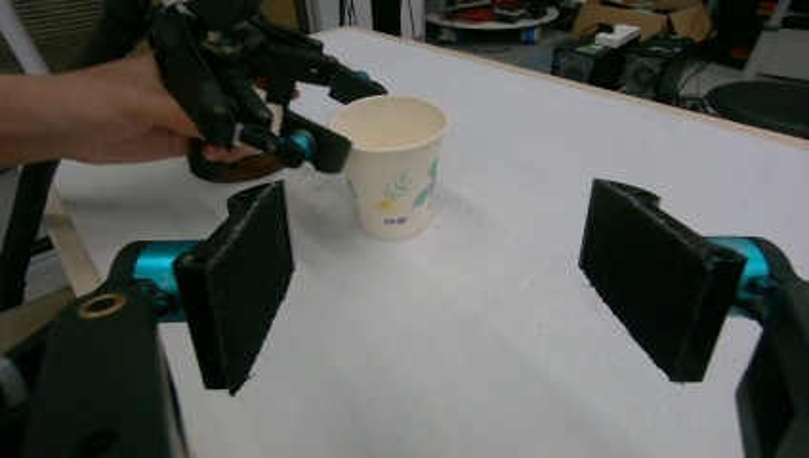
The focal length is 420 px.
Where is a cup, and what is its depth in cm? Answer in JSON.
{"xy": [392, 124], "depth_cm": 28.6}
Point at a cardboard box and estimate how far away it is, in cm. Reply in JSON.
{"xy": [685, 21], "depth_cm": 214.1}
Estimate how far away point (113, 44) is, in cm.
23.2
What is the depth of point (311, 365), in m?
0.220
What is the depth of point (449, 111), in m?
0.462
